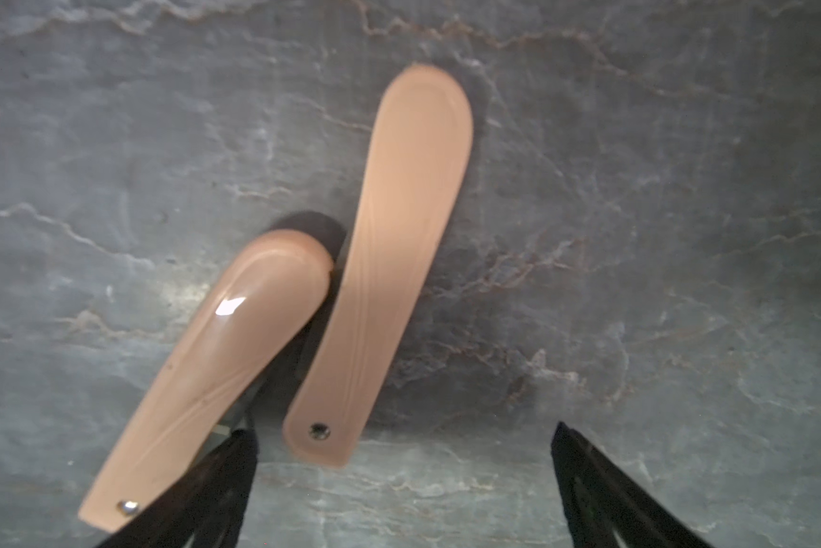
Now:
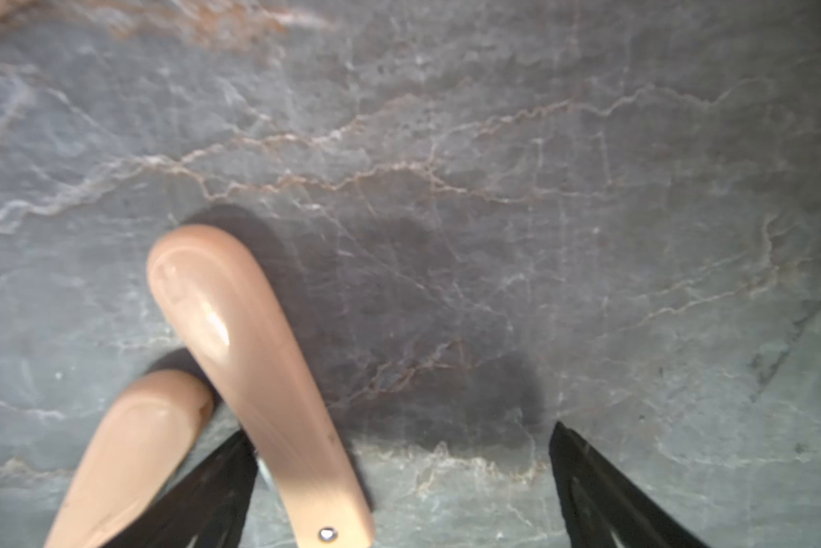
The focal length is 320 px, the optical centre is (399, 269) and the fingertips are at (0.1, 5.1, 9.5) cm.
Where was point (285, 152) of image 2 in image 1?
out of view
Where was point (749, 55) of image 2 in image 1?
out of view
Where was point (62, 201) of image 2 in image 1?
[206, 5]
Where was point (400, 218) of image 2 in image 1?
[556, 93]
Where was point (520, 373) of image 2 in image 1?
[632, 285]
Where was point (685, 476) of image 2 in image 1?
[755, 416]
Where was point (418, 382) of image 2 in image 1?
[533, 279]
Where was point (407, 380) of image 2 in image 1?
[523, 276]
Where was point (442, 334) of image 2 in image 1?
[568, 230]
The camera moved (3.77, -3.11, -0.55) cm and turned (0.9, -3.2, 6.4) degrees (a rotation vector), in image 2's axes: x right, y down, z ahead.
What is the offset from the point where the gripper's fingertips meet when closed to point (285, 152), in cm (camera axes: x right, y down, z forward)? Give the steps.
Match in image 1: out of view, so can't triangulate
Estimated depth: about 7.6 cm
Right of the camera: about -2.7 cm
Down from the camera: about -2.6 cm
From the fingertips = (right, down, depth) - fingertips = (-2.7, -2.6, 7.6) - (0.1, 5.1, 9.5) = (-2.8, -7.7, -1.9) cm
Between the fingers? no
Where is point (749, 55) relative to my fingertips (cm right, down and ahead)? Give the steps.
Match in image 1: out of view, so can't triangulate
Estimated depth: about 7.9 cm
Right of the camera: about 8.7 cm
Down from the camera: about -4.9 cm
From the fingertips = (right, down, depth) - fingertips = (8.7, -4.9, 7.9) - (0.1, 5.1, 9.5) = (8.6, -10.0, -1.6) cm
Between the fingers? no
